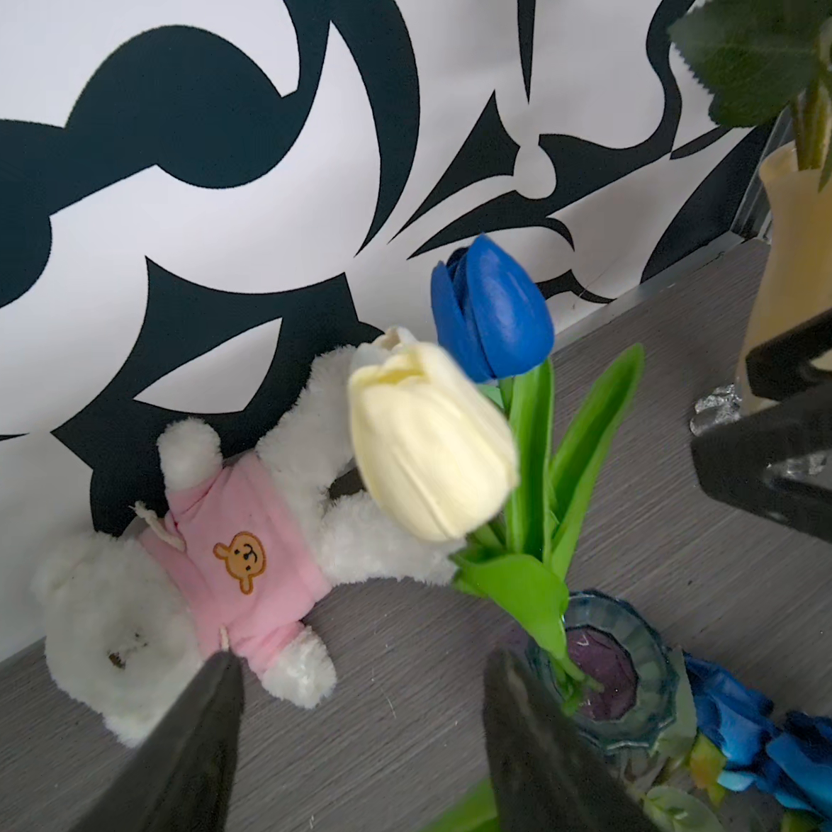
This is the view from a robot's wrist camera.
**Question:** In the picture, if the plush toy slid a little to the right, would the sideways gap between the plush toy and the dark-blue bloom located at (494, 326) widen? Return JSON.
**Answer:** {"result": "no"}

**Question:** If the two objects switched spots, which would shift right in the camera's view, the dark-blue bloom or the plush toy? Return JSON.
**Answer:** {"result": "the plush toy"}

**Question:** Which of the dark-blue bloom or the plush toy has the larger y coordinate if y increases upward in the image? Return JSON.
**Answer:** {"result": "the dark-blue bloom"}

